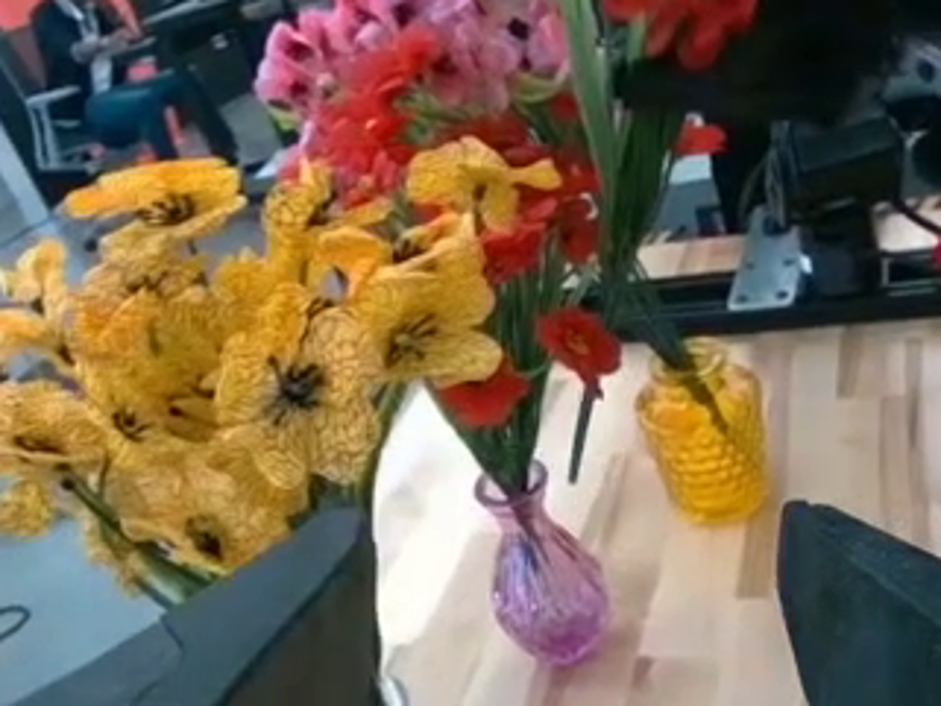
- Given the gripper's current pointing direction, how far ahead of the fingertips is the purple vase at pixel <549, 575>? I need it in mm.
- 318 mm
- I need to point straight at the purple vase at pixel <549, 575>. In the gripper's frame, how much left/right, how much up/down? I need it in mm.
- right by 16 mm, then down by 202 mm
